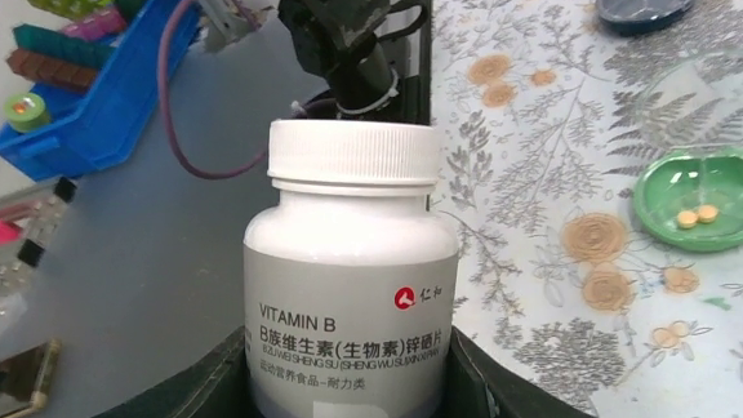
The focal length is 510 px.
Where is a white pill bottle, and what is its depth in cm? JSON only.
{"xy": [351, 263], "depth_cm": 9.6}
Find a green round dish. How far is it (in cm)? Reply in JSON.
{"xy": [728, 179], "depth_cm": 30.7}
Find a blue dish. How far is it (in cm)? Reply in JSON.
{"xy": [644, 0], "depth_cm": 40.7}
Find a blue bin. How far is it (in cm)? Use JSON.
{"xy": [93, 132], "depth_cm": 65.0}
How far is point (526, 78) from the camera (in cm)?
43.9
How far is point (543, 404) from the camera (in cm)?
8.8
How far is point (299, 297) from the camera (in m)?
0.100
